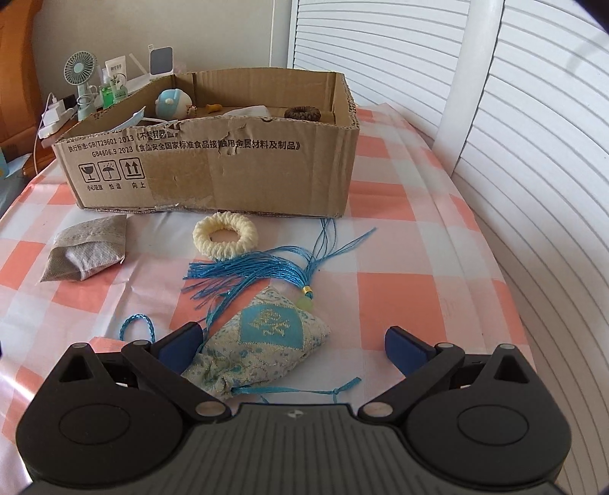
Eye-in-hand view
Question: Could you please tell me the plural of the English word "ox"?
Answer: Oxen

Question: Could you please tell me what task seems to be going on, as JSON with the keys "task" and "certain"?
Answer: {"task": "handling small items on a table near an open box", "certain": false}

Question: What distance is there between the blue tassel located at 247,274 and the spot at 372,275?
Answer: approximately 8.2 cm

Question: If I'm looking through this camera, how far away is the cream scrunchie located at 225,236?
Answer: approximately 19.9 cm

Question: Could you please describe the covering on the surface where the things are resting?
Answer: They are resting on a checked cloth in orange-pink and white.

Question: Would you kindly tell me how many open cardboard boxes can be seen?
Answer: Just one

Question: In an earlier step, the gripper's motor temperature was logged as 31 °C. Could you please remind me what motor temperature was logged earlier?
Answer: 31 °C

